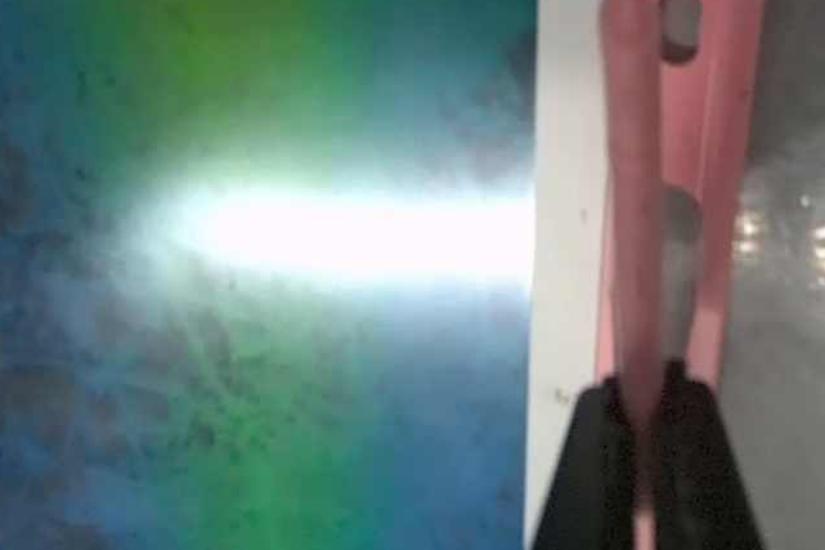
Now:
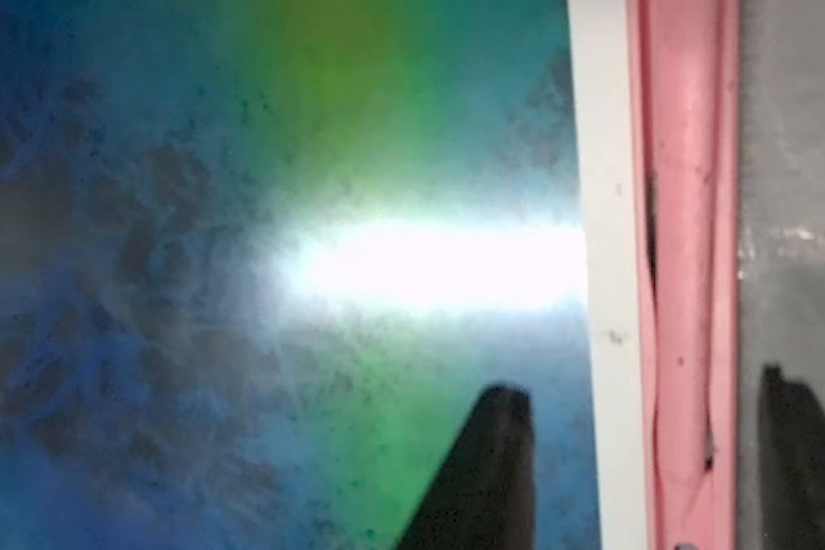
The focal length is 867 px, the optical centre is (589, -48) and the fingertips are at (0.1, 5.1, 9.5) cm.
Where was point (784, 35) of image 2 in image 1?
[816, 32]
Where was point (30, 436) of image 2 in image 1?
out of view
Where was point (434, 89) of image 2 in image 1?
[347, 73]
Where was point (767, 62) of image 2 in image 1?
[790, 65]
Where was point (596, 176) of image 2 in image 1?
[555, 198]
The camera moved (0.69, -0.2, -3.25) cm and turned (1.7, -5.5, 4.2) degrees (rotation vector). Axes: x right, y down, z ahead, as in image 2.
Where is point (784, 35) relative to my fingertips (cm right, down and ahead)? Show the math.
Same point in image 1: (816, 32)
Lens distortion: small
With the camera's turn undone = (816, 32) rotated by (-1.7, 5.5, -4.2) degrees = (915, 40)
Disparity in x = 915 - 784 = 131 px
Pixels from centre = 915 - 589 = 326 px
Depth = (focal length * move right - pixels from centre * move ahead) / disparity = (867 * 0.69 - 326 * (-3.25)) / 131 = (598.23 - (-1059.5)) / 131 = 1657.73 / 131 = 12.7 cm
Right of the camera = (x - centre x) * depth / focal length = (784 - 589) * 12.7 / 867 = 2.9 cm
Down from the camera = (y - centre y) * depth / focal length = (35 - (-48)) * 12.7 / 867 = 1.2 cm
From the fingertips = (right, down, depth) - fingertips = (2.9, 1.2, 12.7) - (0.1, 5.1, 9.5) = (2.8, -3.9, 3.2) cm
Would closing now pinch that exact spot? no
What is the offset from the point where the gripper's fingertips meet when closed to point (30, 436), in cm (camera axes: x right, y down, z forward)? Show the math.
Same point in image 1: out of view, so can't triangulate
Estimated depth: about 17.4 cm
Right of the camera: about -11.3 cm
Down from the camera: about 9.1 cm
From the fingertips = (right, down, depth) - fingertips = (-11.3, 9.1, 17.4) - (0.1, 5.1, 9.5) = (-11.4, 4.0, 7.9) cm
Would closing now pinch that exact spot? no
